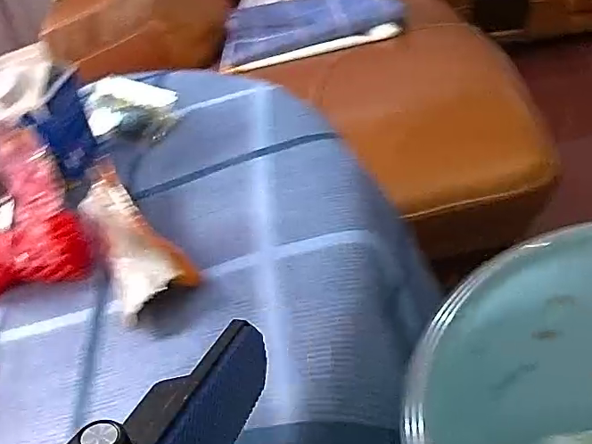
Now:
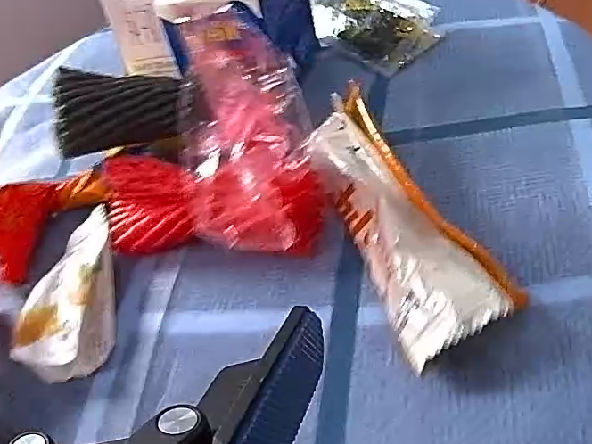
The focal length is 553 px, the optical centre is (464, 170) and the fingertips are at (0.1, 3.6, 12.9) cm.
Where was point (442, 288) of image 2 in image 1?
[142, 272]
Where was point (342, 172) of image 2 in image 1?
[98, 220]
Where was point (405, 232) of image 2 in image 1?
[129, 247]
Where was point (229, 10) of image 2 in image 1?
[21, 118]
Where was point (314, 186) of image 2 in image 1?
[80, 232]
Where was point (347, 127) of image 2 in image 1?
[104, 190]
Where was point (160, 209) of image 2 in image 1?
out of view
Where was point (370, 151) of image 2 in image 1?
[116, 202]
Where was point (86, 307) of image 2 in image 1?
out of view
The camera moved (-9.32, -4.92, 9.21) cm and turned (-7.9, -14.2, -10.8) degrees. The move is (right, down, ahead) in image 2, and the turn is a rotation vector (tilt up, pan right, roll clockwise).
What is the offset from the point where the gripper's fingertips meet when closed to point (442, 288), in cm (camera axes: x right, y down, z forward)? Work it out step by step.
In image 1: (142, 272)
Lens distortion: large, but it has little effect on this depth
Corrected for the turn = (142, 272) rotated by (7.9, 14.2, 10.8) degrees = (302, 145)
Parallax in y = 145 - 288 = -143 px
Pixels from centre = 145 - 170 = -25 px
Depth = (focal length × move down - pixels from centre × move ahead) / parallax = (553 × (-4.92) - (-25) × 9.21) / (-143) = (-2720.76 - (-230.25)) / (-143) = -2490.51 / (-143) = 17.4 cm
Right of the camera = (x - centre x) × depth / focal length = (442 - 464) × 17.4 / 553 = -0.7 cm
Down from the camera = (y - centre y) × depth / focal length = (288 - 170) × 17.4 / 553 = 3.7 cm
Offset = (right, down, depth) - fingertips = (-0.7, 3.7, 17.4) - (0.1, 3.6, 12.9) = (-0.8, 0.1, 4.5) cm
Would closing now pinch that exact spot? no
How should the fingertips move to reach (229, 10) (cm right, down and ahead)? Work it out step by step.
In image 1: (21, 118)
Lens distortion: too large to triangulate
Estimated depth ≈ 27.6 cm
Right of the camera ≈ -13.0 cm
Down from the camera ≈ -8.9 cm
Offset = (right, down, depth) - fingertips = (-13.0, -8.9, 27.6) - (0.1, 3.6, 12.9) = (-13.1, -12.5, 14.7) cm
Would closing now pinch that exact spot? no
